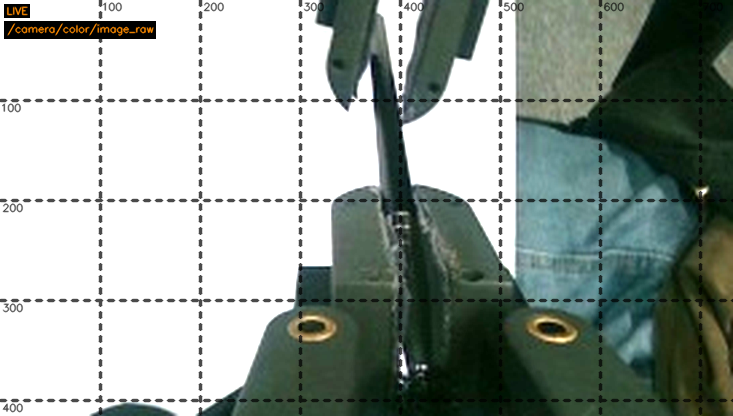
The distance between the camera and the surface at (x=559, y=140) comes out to 38 centimetres.
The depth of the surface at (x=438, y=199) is 11 centimetres.
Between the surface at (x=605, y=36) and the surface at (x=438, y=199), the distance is 120 centimetres.
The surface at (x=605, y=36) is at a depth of 117 centimetres.
